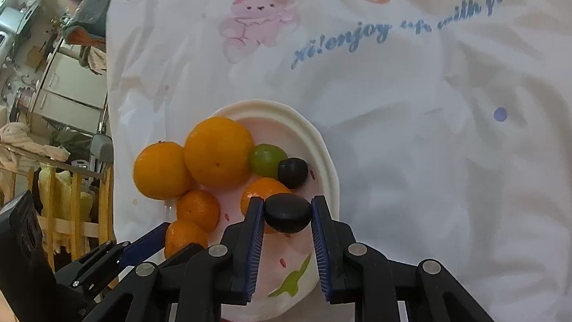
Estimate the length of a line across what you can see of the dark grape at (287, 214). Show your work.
Real size ≈ 2.0 cm
Opposite edges: (287, 193), (287, 234)
Size in pixels = 234 - 193 = 41 px
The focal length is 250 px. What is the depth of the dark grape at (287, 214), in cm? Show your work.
Distance = focal length × real size / size in pixels = 250 × 2.0 / 41 = 12.2 cm
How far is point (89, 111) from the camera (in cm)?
185.9
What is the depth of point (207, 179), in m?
0.202
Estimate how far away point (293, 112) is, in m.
0.192
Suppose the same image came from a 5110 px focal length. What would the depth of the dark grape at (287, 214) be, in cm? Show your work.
Distance = focal length × real size / size in pixels = 5110 × 2.0 / 41 = 249.3 cm
